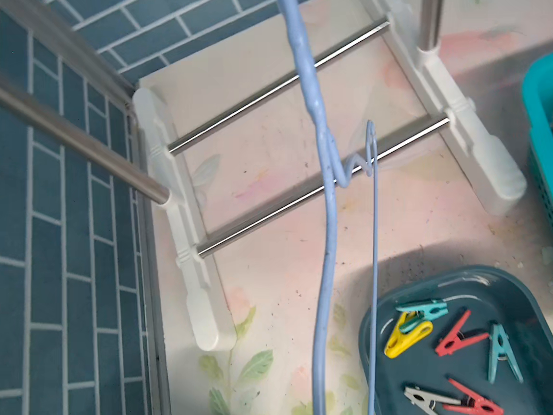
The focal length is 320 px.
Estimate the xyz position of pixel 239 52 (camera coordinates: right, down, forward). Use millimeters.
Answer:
(-54, -227, 574)

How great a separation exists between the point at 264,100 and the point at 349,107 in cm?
13.0

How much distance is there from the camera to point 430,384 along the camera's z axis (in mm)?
301

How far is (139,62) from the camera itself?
0.59 metres

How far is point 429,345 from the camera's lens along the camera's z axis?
0.31 meters

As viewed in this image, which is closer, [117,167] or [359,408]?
[359,408]

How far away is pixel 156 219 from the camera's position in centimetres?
52.8

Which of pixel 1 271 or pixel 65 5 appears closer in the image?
pixel 1 271

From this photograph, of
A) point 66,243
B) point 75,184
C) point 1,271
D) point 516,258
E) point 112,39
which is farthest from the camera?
point 112,39

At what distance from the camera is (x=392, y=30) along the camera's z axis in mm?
439

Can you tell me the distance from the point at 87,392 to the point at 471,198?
50.1cm

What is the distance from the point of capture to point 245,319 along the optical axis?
0.41 metres

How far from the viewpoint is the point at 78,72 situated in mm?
579

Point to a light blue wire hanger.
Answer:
[329, 259]

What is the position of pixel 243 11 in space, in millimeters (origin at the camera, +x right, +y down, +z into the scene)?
(-44, -276, 559)

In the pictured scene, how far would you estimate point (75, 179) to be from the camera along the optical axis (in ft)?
1.66

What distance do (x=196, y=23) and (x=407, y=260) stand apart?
46.4cm

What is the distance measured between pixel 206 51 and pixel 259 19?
10.0cm
